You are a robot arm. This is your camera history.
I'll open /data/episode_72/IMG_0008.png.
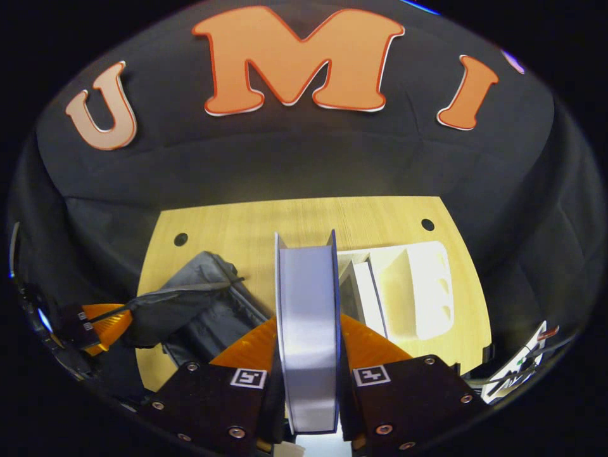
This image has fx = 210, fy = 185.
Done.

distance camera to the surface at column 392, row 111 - 0.348m
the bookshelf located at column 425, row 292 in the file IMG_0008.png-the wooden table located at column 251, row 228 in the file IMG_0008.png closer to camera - the bookshelf
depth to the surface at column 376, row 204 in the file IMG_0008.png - 0.678m
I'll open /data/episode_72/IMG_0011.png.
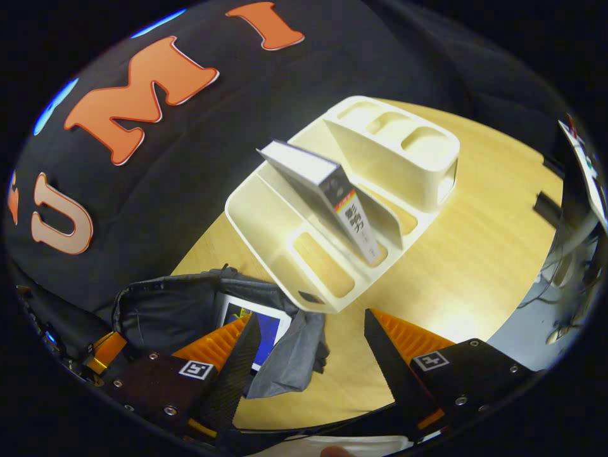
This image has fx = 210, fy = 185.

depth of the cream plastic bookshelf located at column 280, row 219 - 0.404m
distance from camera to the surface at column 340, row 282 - 0.348m
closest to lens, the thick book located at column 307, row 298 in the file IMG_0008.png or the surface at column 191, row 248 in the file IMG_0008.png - the thick book located at column 307, row 298 in the file IMG_0008.png
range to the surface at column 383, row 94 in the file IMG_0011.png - 0.626m
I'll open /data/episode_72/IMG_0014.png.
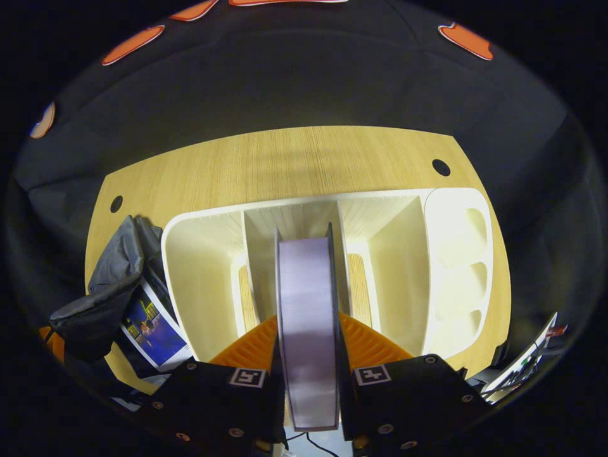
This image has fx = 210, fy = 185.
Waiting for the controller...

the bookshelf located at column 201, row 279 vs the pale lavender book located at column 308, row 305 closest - the pale lavender book
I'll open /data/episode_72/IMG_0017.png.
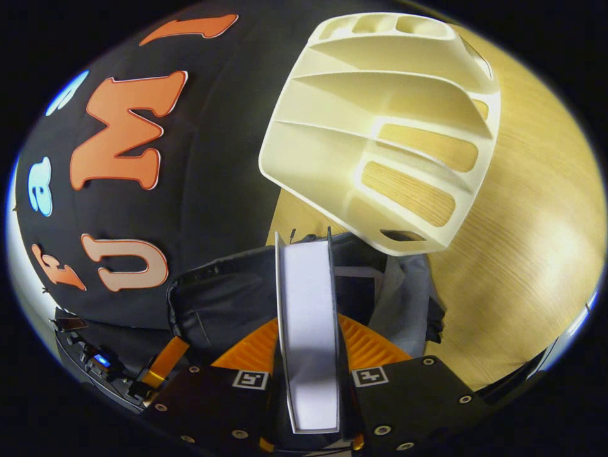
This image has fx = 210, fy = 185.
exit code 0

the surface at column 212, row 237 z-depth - 0.634m
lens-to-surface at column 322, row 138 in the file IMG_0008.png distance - 0.430m
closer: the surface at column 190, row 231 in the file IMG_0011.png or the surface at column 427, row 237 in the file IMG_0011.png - the surface at column 427, row 237 in the file IMG_0011.png
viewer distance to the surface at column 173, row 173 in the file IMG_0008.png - 0.491m
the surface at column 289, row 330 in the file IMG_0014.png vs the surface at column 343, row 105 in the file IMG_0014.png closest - the surface at column 289, row 330 in the file IMG_0014.png
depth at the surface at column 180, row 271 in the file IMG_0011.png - 0.683m
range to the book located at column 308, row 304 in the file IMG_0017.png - 0.113m
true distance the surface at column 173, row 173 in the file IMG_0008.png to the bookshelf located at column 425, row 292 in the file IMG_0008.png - 0.733m
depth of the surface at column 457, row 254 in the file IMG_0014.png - 0.167m
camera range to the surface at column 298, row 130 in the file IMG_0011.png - 0.600m
